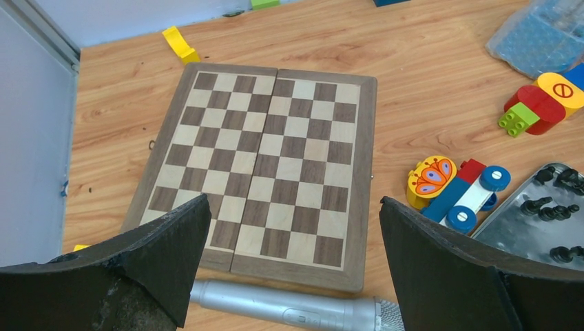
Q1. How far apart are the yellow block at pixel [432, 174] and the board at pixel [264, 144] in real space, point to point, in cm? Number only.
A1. 20.8

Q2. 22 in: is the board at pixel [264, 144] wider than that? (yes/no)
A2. no

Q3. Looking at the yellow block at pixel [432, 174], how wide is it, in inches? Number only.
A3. 1.5

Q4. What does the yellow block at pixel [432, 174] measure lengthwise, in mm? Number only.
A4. 69

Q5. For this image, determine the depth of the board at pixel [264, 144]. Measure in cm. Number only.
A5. 38.7

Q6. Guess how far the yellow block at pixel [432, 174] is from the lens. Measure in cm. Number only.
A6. 34.6

